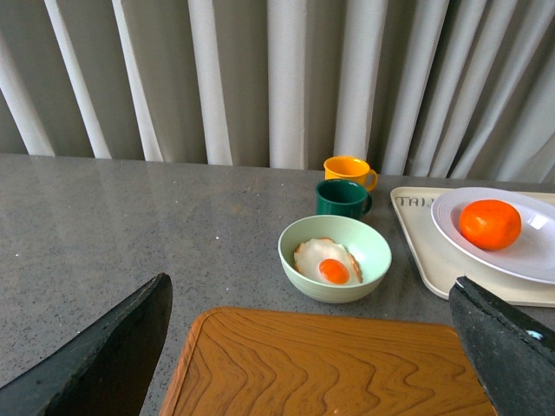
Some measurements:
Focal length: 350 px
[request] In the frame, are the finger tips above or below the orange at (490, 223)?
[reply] Below.
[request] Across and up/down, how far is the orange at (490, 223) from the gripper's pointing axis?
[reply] 0.272 metres right and 0.168 metres down.
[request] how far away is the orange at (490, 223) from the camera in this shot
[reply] 0.452 metres.
